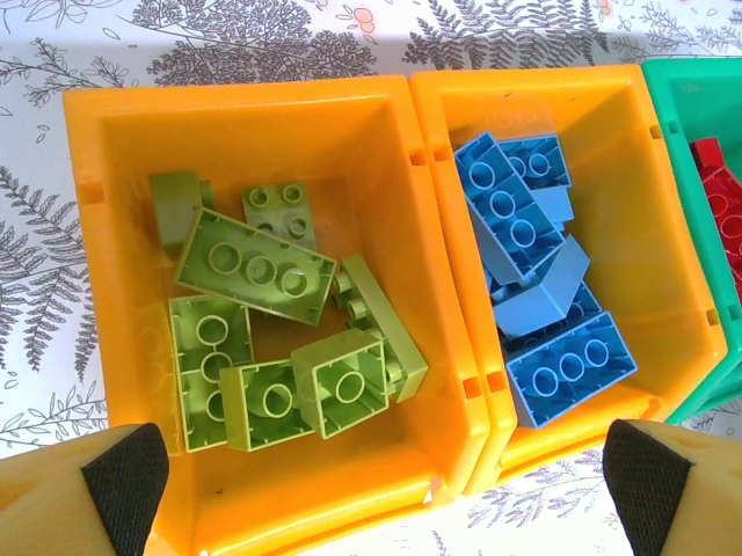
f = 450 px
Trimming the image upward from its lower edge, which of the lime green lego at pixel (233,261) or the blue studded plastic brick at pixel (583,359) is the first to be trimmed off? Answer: the blue studded plastic brick
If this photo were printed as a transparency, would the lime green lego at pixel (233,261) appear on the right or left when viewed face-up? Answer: left
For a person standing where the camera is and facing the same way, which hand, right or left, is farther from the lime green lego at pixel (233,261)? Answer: right
